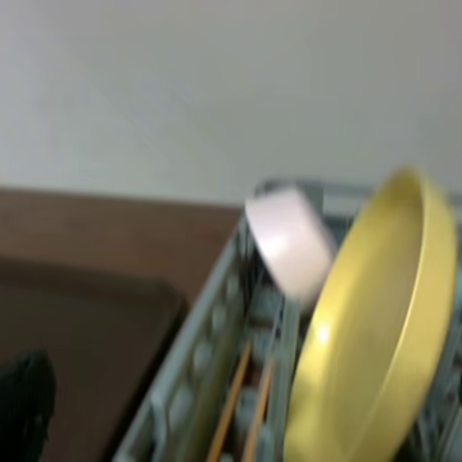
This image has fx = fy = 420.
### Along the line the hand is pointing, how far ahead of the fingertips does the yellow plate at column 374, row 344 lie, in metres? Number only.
0.136

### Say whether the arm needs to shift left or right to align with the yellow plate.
right

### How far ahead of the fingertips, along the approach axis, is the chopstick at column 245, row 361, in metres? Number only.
0.190

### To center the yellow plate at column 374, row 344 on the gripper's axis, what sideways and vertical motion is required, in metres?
0.076 to the right, 0.103 down

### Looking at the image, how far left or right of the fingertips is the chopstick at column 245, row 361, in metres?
0.006 to the left

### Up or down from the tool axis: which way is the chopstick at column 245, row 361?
down

